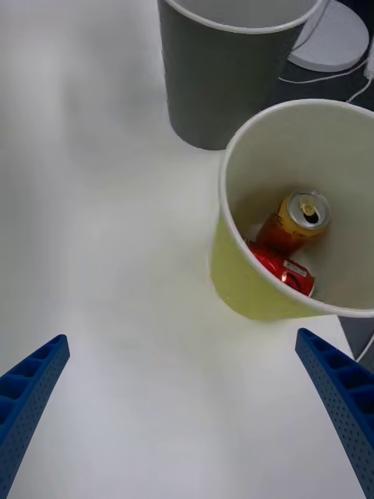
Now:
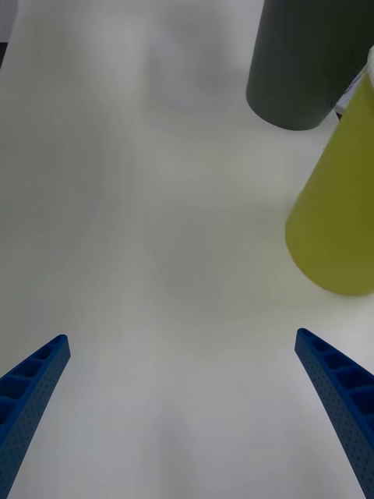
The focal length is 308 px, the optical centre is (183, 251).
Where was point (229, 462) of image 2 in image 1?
[165, 485]
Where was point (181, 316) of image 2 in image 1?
[117, 366]
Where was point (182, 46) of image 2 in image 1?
[101, 65]
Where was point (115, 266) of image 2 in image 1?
[54, 328]
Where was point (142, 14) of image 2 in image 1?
[55, 31]
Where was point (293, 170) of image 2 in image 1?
[217, 196]
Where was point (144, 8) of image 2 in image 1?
[56, 23]
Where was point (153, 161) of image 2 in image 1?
[80, 210]
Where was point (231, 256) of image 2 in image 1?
[160, 299]
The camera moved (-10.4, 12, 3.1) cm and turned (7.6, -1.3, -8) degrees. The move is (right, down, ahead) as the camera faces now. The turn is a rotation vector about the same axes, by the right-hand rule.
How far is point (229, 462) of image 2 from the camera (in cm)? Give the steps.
Match in image 1: (165, 485)
Lens distortion: too large to triangulate
Estimated depth ≈ 30.2 cm
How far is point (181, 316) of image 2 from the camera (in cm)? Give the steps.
Match in image 1: (117, 366)
Lens distortion: small
Corrected for the turn = (117, 366) rotated by (-7.6, 1.3, 8) degrees = (101, 404)
Parallax in y = 404 - 316 = 88 px
Pixels from centre = 404 - 251 = 153 px
Depth = (focal length * move down - pixels from centre * move ahead) / parallax = (308 * 12 - 153 * 3.1) / 88 = (3696 - 474.3) / 88 = 3221.7 / 88 = 36.6 cm
